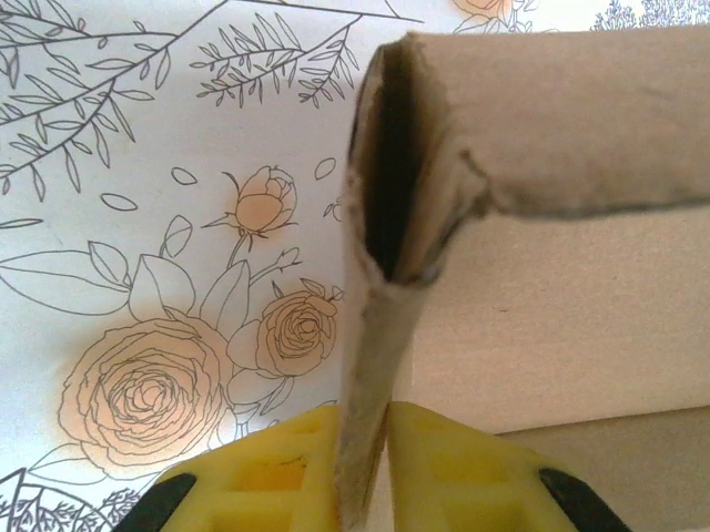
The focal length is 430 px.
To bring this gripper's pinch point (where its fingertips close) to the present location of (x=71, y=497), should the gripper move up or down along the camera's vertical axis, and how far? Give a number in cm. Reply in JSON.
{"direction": "down", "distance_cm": 2.0}

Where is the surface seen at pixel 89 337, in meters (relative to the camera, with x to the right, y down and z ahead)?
(-0.062, 0.016, 0.098)

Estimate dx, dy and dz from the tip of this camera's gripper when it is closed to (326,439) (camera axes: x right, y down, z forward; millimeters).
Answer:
(-7, -5, -20)

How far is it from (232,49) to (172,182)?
0.120 ft

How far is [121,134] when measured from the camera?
3.78 inches

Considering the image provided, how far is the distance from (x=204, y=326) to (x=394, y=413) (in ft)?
0.187

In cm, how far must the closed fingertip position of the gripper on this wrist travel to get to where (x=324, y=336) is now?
4.4

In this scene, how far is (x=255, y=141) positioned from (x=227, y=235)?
0.085ft

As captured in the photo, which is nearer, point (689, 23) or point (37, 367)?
point (37, 367)

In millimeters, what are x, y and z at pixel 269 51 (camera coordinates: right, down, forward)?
(-23, -56, 112)

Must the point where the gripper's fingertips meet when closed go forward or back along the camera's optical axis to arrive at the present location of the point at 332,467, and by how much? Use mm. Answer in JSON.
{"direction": "back", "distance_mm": 27}

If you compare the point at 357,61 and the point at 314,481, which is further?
the point at 357,61

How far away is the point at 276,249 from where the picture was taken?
121 mm

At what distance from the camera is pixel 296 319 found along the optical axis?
128 millimetres

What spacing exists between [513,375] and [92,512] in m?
0.126

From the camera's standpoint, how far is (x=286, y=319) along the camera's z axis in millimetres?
126

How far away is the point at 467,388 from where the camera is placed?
0.473ft

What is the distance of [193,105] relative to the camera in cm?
10.4

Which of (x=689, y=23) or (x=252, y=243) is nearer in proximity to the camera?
(x=252, y=243)

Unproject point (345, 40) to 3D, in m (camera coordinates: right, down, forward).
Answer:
(-0.004, -0.065, 0.124)

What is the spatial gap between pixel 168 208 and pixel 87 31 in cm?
4.0

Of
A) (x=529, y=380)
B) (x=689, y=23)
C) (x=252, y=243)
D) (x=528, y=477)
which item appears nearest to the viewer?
(x=528, y=477)

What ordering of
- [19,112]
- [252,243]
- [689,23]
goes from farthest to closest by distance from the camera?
1. [689,23]
2. [252,243]
3. [19,112]

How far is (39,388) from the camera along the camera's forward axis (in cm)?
9.4

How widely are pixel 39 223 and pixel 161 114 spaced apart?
35 millimetres

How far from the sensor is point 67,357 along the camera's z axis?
96 millimetres

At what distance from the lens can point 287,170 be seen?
120 mm
